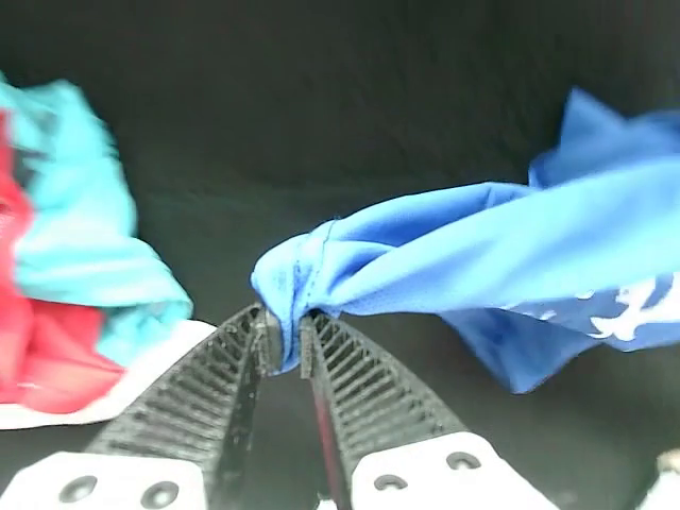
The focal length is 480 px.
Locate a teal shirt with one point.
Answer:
(73, 234)

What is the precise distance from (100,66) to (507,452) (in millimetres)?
377

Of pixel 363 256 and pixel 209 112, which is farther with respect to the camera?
pixel 209 112

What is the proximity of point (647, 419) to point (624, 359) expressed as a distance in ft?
0.125

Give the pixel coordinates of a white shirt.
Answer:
[149,367]

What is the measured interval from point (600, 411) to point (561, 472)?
1.76 inches

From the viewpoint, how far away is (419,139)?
12.39 inches

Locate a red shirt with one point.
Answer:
(43, 355)

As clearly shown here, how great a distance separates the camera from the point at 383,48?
12.49 inches

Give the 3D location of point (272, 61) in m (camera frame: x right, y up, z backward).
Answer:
(-0.045, 0.131, -0.326)

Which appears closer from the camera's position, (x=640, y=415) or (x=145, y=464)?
(x=145, y=464)

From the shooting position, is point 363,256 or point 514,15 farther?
point 514,15

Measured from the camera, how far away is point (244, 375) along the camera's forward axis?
0.346 feet

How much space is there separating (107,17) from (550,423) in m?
0.399

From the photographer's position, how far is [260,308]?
131mm

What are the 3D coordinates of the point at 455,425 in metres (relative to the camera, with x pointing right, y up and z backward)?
(0.021, -0.031, -0.088)

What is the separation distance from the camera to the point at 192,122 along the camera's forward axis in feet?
1.103

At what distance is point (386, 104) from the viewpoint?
31.8cm

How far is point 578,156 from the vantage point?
0.953 ft

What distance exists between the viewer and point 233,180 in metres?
0.332
